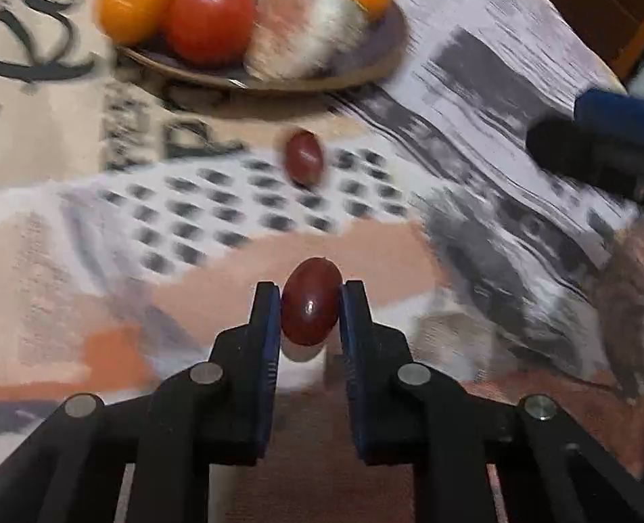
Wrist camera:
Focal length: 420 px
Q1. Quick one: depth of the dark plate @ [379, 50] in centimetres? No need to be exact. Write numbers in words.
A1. Twenty-two centimetres

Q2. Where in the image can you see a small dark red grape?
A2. [310, 312]

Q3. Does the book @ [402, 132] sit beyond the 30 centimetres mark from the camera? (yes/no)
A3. Not in frame

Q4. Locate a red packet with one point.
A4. No red packet in view

